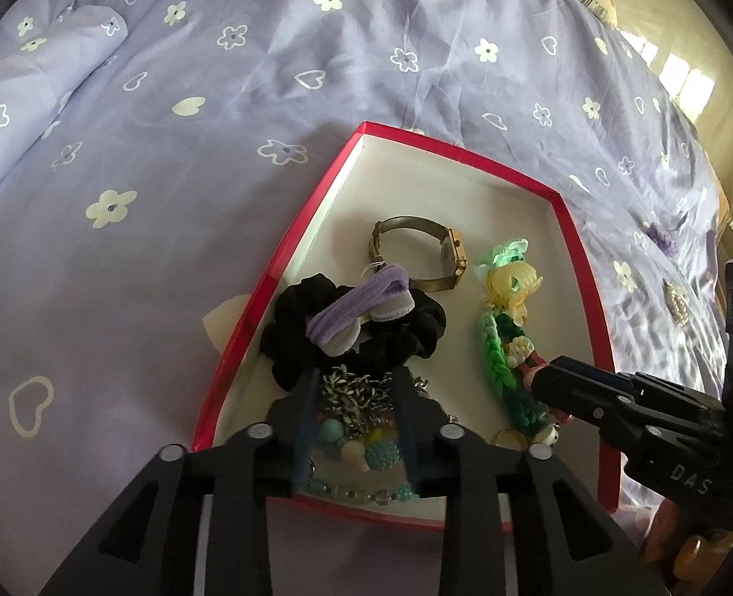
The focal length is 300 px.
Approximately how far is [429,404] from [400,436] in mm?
14

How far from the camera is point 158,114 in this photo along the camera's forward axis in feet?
0.701

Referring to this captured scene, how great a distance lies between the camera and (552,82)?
34.5cm

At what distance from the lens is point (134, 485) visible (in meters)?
0.047

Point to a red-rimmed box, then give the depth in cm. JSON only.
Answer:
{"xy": [320, 207], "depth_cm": 18.7}

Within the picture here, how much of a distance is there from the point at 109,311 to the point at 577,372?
0.253 m

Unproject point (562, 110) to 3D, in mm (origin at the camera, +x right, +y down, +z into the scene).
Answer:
(350, -328, 367)

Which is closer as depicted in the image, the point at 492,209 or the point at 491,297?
the point at 491,297

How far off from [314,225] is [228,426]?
0.413 ft

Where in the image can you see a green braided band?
(500, 363)

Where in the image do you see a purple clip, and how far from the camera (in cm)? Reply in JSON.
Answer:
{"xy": [355, 315], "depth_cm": 12.0}

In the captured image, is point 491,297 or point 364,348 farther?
point 491,297

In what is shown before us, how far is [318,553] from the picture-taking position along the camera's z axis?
8.8cm

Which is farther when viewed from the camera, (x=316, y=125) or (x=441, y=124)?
(x=441, y=124)

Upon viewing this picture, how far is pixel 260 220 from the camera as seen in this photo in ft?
0.583

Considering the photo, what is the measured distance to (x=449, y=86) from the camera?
1.094ft

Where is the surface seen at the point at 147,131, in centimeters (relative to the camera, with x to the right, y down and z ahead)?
(-20.9, -16.2, 19.9)

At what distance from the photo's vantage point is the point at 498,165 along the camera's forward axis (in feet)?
0.835

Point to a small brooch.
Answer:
(675, 295)

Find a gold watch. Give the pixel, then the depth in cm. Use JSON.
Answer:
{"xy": [432, 261], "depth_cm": 19.7}

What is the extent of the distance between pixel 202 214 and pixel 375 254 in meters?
0.116

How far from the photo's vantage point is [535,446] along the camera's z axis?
67 millimetres
